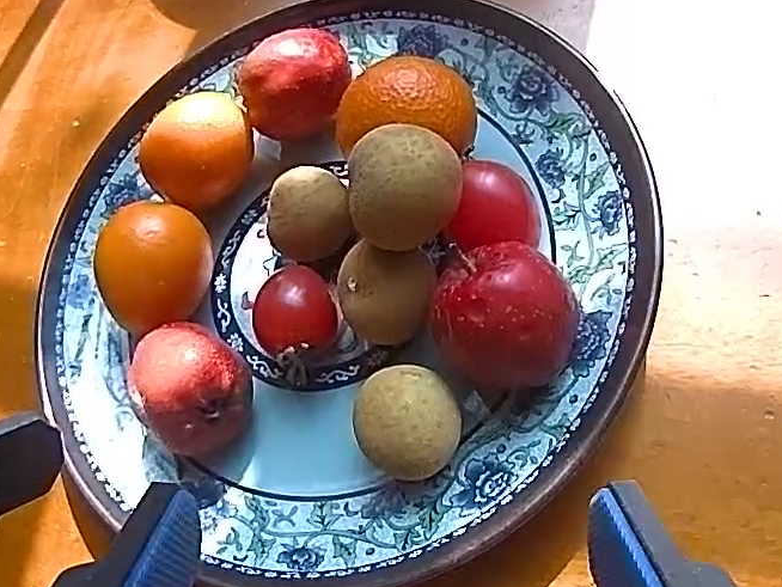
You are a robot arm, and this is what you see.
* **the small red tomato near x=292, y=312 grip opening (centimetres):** 2
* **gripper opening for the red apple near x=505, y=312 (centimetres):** 3
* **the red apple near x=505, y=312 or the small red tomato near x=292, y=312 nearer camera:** red apple
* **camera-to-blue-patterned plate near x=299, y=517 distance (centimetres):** 17
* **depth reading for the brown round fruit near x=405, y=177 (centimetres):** 15
